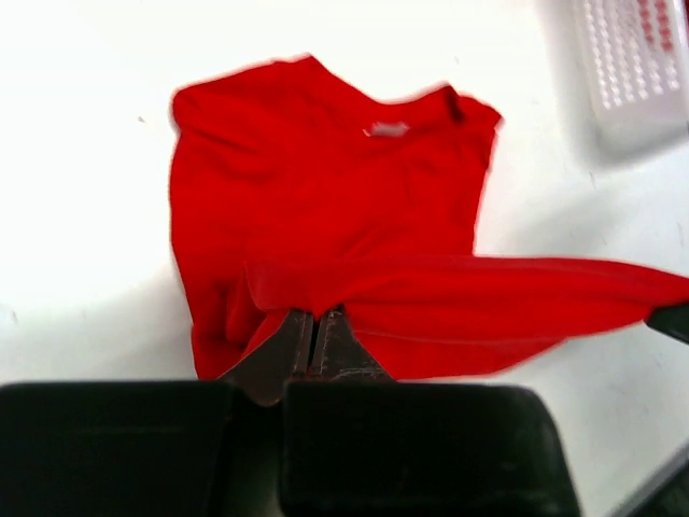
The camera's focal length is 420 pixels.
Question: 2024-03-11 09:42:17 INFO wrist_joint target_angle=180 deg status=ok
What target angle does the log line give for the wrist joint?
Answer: The log line gives a target angle of 180 degrees.

Question: What is the depth value of the point at (x=165, y=100)? In mm, please.
Answer: 272 millimetres

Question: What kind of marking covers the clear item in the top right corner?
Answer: It has rows of small dots, most of them whitish and some red.

Question: Compute the depth of the point at (x=142, y=420) in camera coordinates. In mm, please.
Answer: 33 millimetres

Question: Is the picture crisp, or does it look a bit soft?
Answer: The picture looks a bit soft and blurry.

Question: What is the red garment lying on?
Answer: The red garment is lying on a white surface.

Question: I'd like to know how much farther the point at (x=503, y=140) is than the point at (x=78, y=361) from where the camera is. In mm, please.
Answer: 131 millimetres

